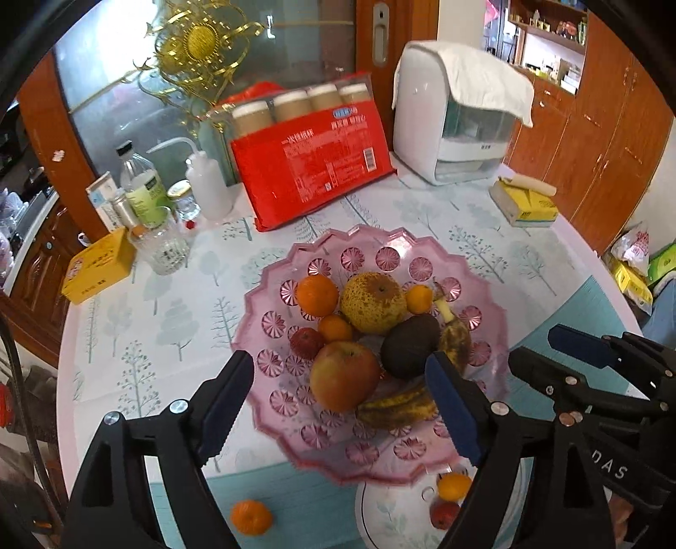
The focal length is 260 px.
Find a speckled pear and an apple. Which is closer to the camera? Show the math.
Speckled pear: at (374, 302), depth ≈ 25.7 cm
Apple: at (344, 376), depth ≈ 21.5 cm
Comparison: 21.5 < 25.7
Closer: apple
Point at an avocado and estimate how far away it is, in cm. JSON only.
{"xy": [408, 351], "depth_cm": 23.9}
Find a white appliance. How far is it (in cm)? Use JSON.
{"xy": [461, 127], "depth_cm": 36.7}
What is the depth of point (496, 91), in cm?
29.5
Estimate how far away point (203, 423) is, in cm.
6.6
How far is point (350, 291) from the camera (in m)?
0.270
